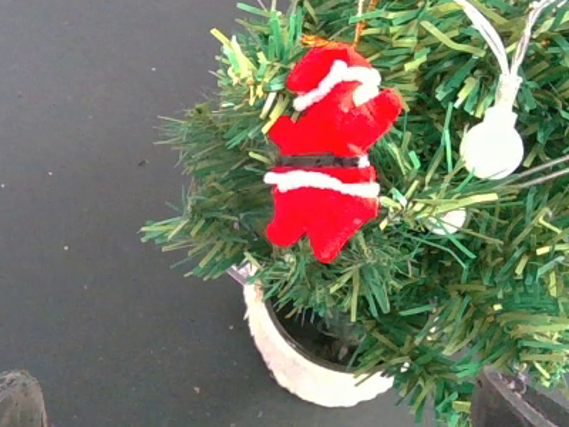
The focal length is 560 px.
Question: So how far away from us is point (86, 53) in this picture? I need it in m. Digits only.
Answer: 0.527

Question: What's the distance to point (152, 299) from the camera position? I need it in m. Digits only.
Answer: 0.375

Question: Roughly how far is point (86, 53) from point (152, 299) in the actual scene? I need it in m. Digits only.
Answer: 0.281

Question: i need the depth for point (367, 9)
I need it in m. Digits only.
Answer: 0.143

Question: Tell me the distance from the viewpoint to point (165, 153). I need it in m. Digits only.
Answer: 0.460

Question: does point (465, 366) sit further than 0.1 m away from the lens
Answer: yes

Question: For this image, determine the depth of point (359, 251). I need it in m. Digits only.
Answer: 0.189

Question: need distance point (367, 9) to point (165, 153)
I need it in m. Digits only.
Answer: 0.339

